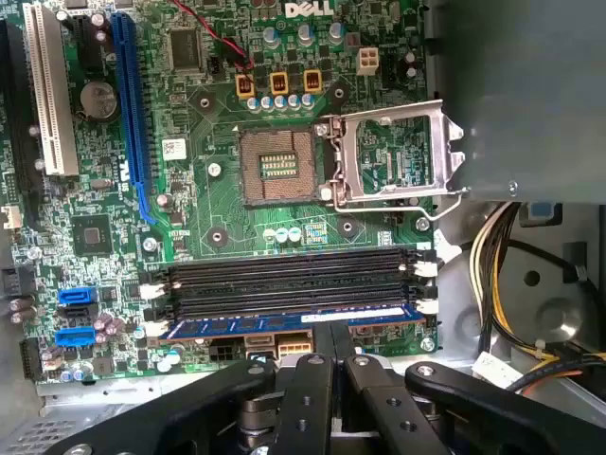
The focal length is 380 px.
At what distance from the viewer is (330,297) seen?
213mm

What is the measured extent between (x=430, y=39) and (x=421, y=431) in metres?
0.207

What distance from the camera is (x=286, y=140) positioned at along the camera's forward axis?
208 millimetres

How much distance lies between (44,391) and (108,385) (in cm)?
3.9

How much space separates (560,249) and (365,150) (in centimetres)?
13.7

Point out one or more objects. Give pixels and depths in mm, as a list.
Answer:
- CPU socket (276, 166): 211 mm
- ram (294, 322): 194 mm

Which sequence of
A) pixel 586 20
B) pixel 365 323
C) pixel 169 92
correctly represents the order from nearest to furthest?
pixel 586 20 < pixel 365 323 < pixel 169 92

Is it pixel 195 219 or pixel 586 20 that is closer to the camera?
pixel 586 20

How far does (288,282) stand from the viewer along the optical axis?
21.3 cm

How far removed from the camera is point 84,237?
213 mm

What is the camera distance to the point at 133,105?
197 millimetres

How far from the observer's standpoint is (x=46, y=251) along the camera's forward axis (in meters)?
0.214

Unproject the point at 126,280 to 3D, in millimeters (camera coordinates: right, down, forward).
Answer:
(-103, 28, 217)

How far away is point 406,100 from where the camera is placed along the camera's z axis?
208mm

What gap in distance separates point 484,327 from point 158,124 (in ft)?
0.729

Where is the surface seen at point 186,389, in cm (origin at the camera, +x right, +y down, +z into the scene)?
(-3.2, 4.2, 10.0)

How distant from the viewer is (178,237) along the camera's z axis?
21.4 centimetres

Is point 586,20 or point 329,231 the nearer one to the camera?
point 586,20
